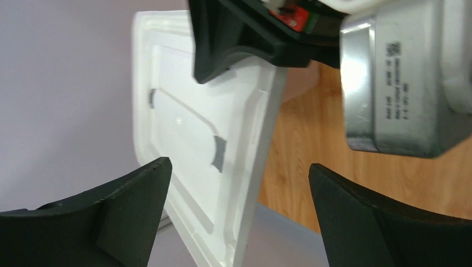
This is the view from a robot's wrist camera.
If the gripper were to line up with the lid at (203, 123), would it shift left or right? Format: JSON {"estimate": "left"}
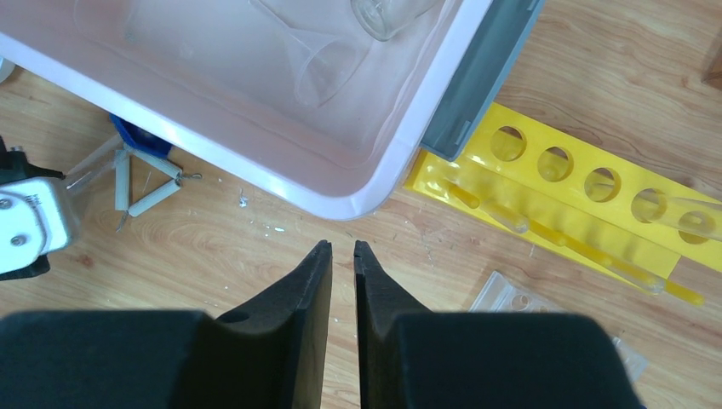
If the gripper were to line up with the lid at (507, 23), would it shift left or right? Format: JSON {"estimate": "right"}
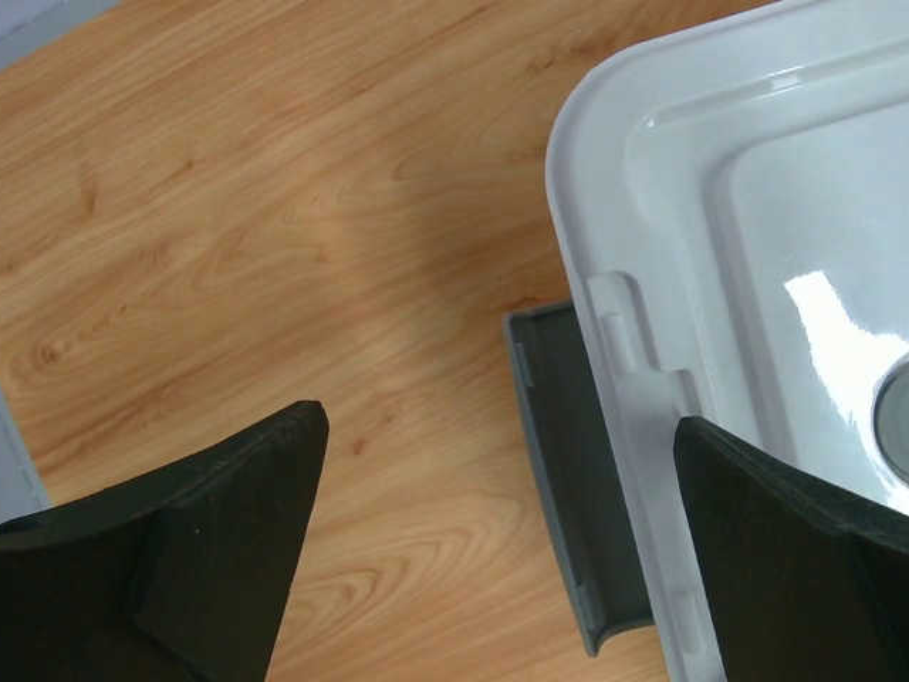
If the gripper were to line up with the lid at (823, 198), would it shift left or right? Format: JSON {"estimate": "right"}
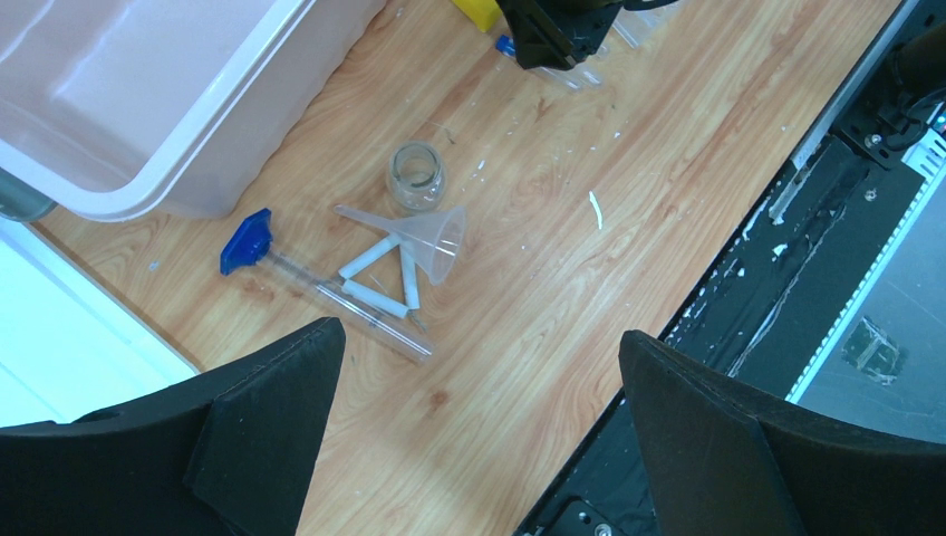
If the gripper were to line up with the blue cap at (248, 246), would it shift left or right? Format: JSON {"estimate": "left"}
